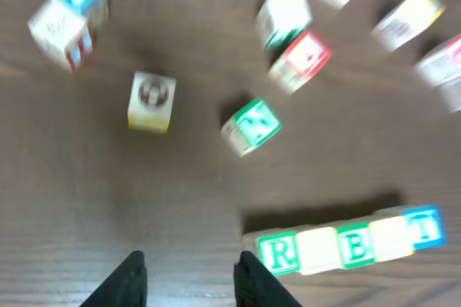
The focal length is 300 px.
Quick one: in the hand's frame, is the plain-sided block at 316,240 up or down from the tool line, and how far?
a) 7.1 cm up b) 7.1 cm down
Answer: b)
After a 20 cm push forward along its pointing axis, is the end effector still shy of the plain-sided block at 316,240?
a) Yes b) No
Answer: b)
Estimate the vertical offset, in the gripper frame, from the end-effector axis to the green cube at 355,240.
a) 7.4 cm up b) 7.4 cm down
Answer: b)
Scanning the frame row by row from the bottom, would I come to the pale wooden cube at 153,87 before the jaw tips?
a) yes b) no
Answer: b)
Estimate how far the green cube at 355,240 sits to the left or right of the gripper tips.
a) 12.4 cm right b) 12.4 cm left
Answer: a)
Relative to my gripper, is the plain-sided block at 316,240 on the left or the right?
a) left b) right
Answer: b)
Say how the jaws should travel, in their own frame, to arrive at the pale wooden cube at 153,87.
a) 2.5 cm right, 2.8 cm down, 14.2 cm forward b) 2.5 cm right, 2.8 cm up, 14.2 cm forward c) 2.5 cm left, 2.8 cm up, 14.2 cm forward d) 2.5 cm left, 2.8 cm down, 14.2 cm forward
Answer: c)
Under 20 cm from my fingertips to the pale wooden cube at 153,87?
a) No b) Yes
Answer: b)
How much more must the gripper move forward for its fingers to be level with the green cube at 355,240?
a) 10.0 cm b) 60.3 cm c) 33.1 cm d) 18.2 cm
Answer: a)
